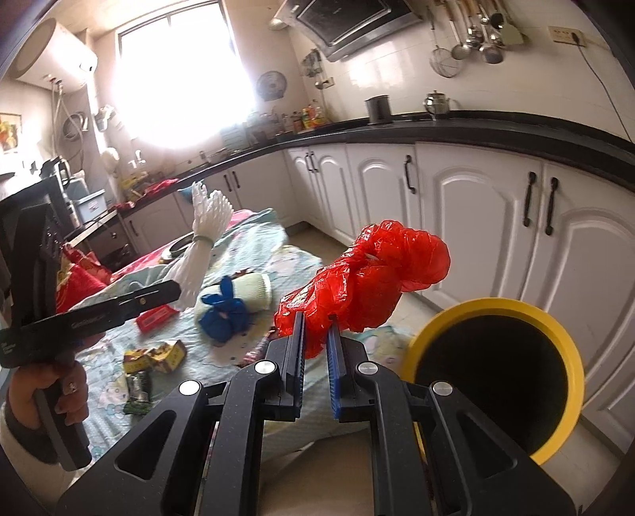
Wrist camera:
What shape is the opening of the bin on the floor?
Round
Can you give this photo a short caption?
A gripper holds a crumpled red plastic bag in a kitchen with white cabinets.
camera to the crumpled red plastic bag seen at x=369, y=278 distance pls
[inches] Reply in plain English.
Estimated at 5.3 inches.
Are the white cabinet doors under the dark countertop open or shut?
The white cabinet doors are shut.
